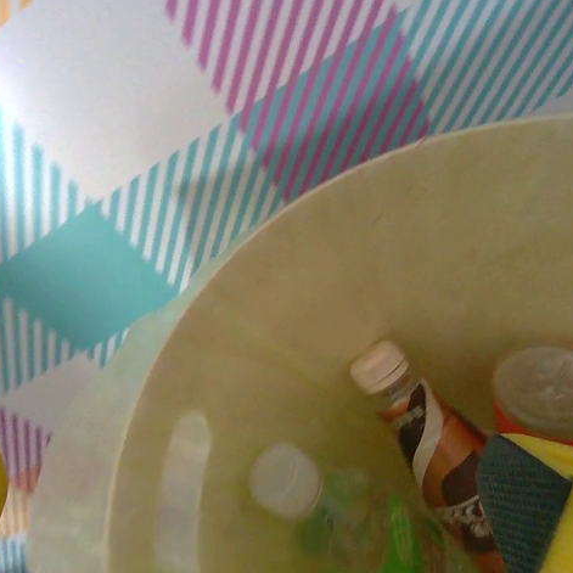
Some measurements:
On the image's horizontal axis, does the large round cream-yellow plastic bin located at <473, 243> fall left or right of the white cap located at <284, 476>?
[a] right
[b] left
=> a
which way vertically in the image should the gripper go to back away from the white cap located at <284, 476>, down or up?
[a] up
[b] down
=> a
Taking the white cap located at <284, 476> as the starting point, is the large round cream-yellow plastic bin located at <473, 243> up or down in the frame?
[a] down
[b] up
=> b
